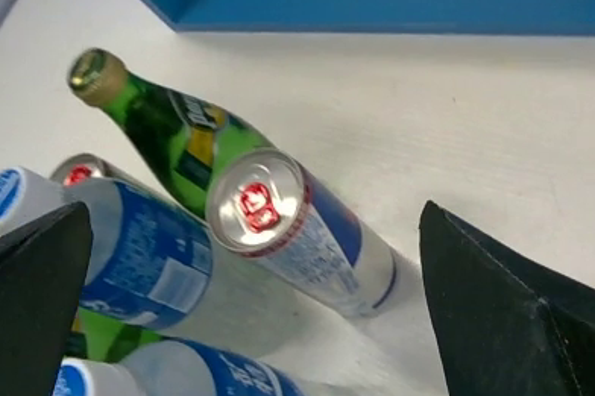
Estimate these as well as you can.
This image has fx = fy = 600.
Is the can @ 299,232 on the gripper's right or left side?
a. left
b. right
b
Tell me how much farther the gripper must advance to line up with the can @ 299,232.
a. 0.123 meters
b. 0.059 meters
b
